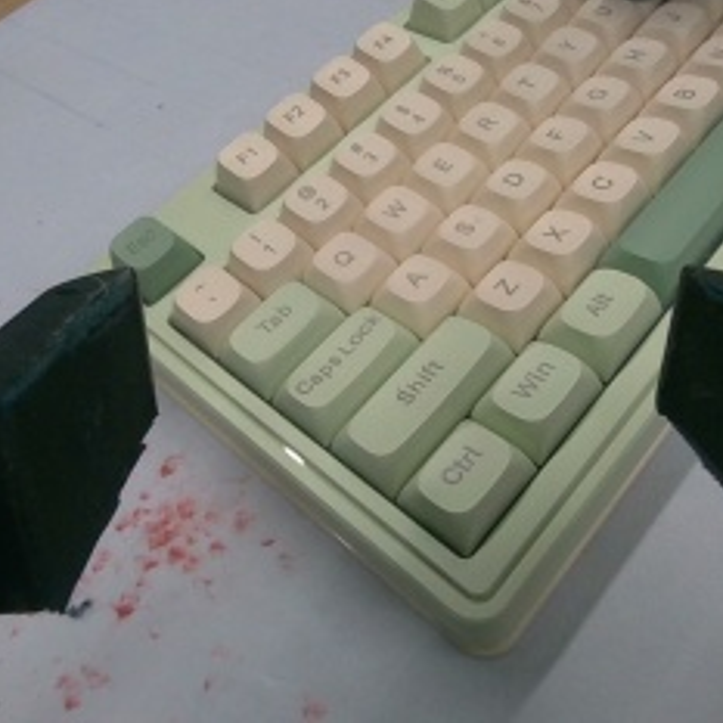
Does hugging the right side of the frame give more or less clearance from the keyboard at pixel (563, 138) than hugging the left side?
less

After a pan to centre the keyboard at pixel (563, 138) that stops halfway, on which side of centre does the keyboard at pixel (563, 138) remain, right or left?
right

